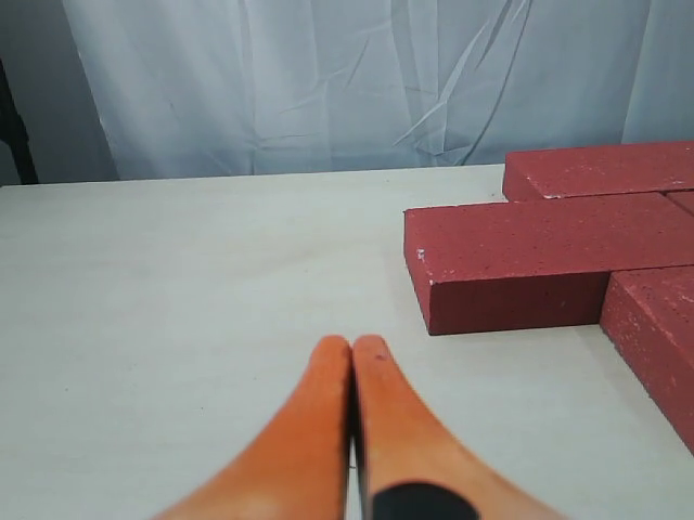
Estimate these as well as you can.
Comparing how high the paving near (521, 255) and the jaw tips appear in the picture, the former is higher.
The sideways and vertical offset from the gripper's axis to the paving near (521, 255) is 13.3 cm right and 8.6 cm down.
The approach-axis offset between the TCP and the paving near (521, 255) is 27.8 cm.
